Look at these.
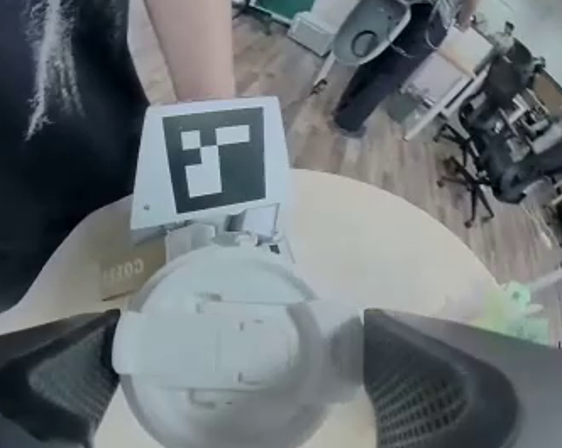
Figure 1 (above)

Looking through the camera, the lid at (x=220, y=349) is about 3.0 in away.
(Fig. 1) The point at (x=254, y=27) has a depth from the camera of 86.3 in.
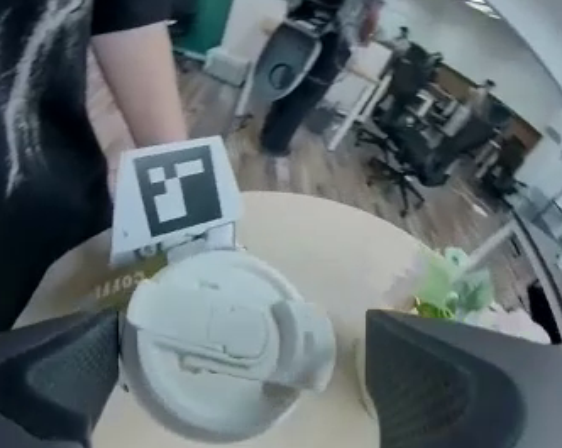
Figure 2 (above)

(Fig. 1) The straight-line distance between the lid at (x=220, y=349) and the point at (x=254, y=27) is 117.1 in.
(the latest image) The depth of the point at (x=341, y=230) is 19.0 in.
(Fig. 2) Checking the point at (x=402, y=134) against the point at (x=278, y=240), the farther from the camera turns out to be the point at (x=402, y=134).
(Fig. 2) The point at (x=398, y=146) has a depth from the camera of 86.0 in.
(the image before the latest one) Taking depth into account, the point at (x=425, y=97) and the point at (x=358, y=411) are 104.1 in apart.
